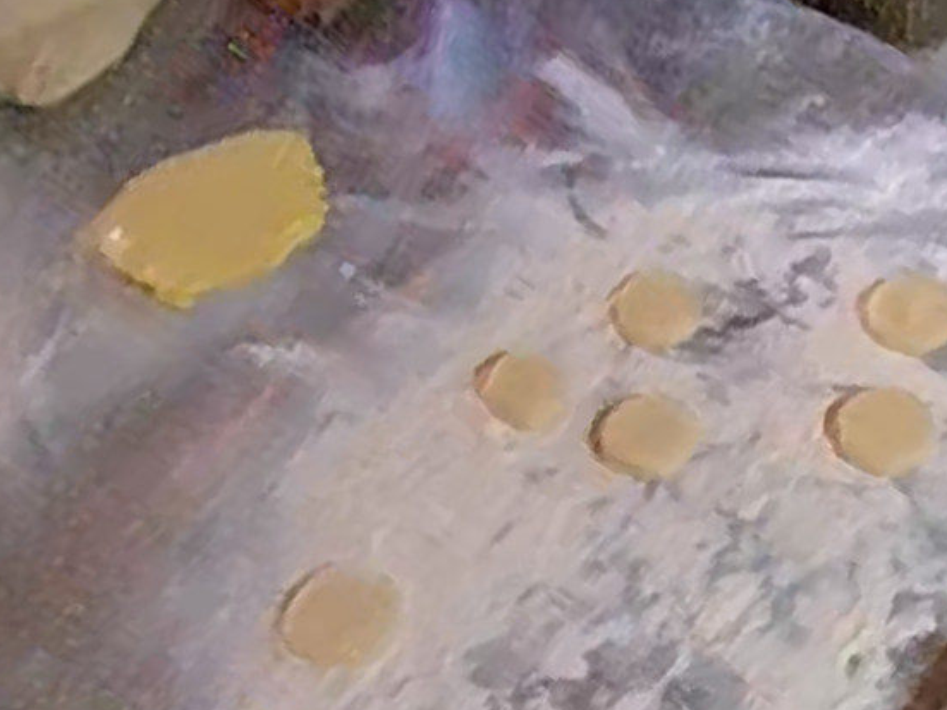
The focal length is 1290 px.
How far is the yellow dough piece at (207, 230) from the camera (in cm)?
73.6
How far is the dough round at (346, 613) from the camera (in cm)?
61.1
